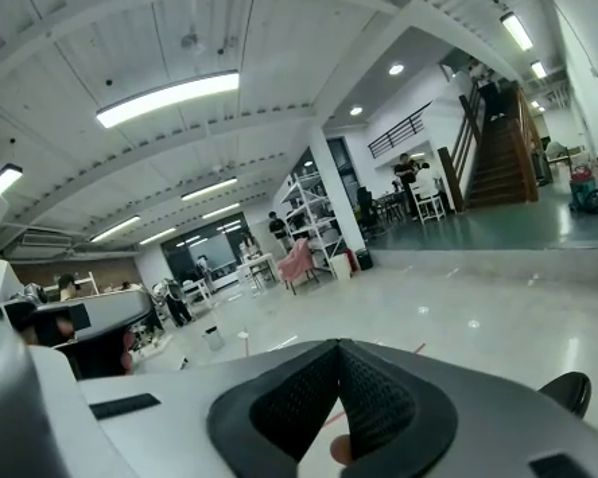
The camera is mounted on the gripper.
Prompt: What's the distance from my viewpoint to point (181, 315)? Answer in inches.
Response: 177.8 in

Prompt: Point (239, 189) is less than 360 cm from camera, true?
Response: no

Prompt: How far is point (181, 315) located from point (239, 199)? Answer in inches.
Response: 121.3 in

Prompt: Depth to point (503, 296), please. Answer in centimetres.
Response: 109.5 cm

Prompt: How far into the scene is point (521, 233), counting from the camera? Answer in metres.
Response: 1.282 m

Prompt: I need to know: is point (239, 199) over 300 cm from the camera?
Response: yes

